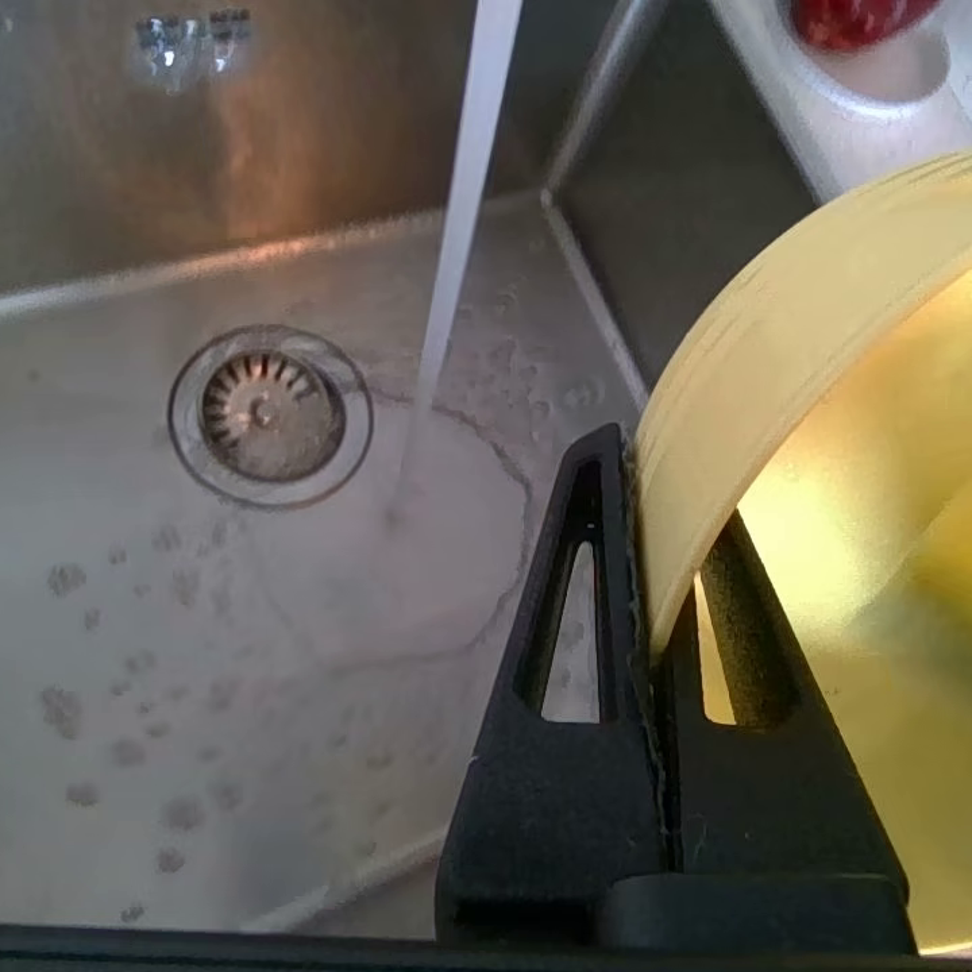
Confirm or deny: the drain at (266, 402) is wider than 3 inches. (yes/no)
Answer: yes
